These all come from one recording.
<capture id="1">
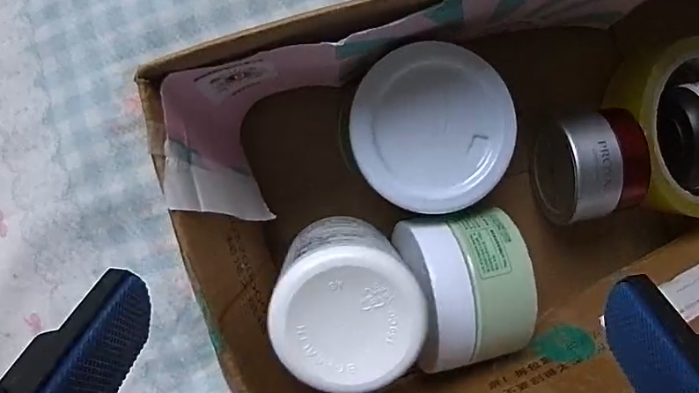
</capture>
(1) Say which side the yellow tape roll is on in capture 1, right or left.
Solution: Right
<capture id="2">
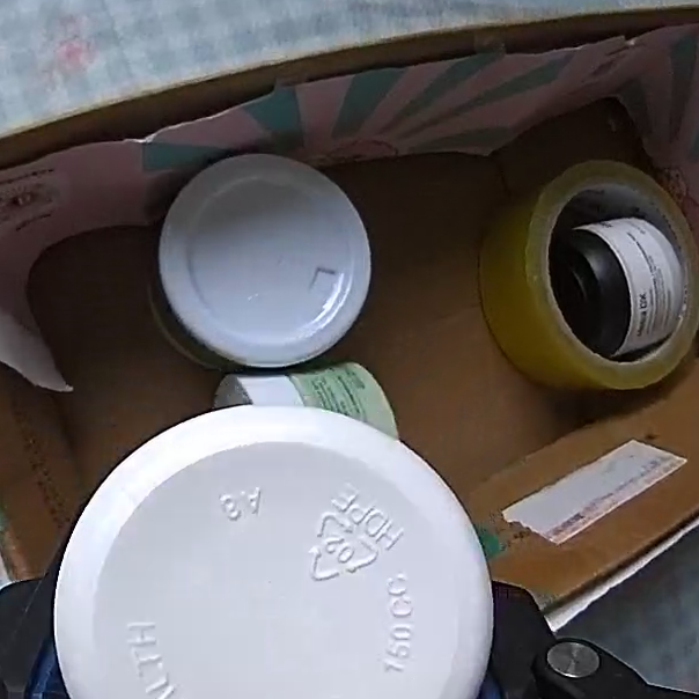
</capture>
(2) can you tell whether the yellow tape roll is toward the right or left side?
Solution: Right
